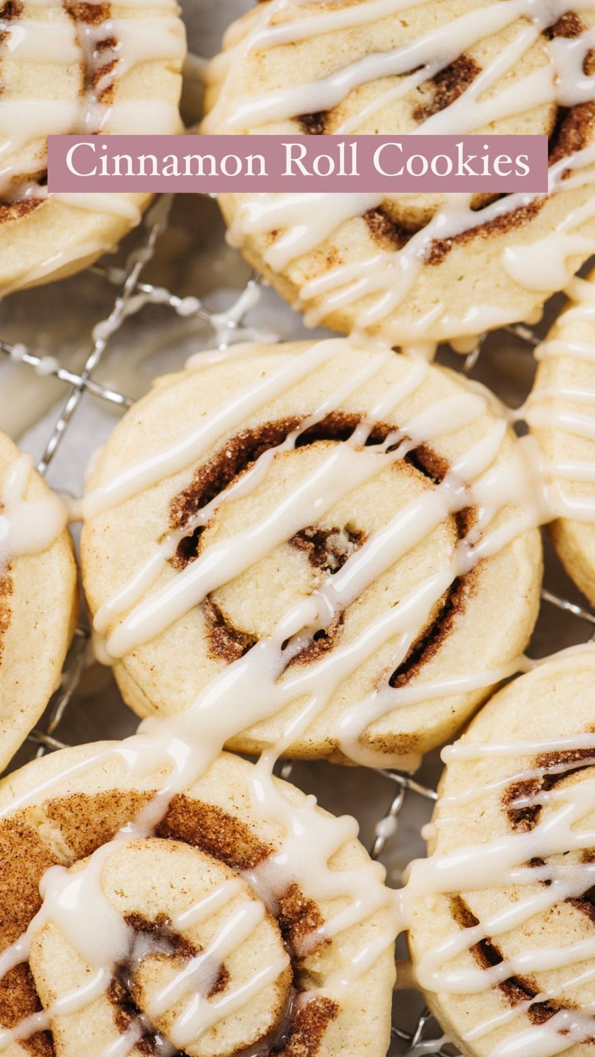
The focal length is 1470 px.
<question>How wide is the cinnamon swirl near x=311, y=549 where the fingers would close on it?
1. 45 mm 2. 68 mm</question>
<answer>2. 68 mm</answer>
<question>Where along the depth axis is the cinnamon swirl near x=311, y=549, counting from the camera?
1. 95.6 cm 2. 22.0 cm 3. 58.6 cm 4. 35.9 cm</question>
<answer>2. 22.0 cm</answer>
